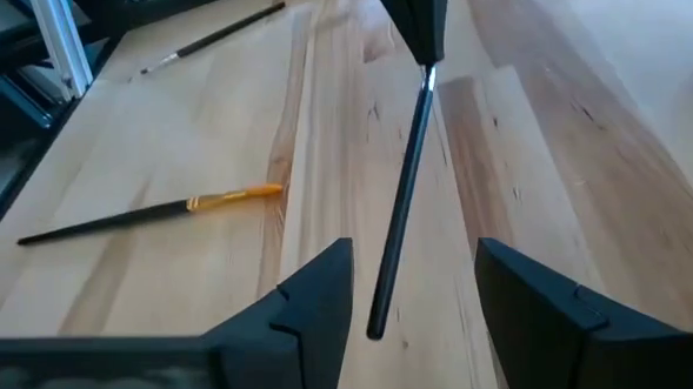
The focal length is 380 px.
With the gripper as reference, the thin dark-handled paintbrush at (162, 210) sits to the left.
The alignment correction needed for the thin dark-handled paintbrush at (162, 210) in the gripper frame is 5.4 in to the left and 1.4 in down.
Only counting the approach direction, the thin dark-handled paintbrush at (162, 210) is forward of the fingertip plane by 4.1 in.
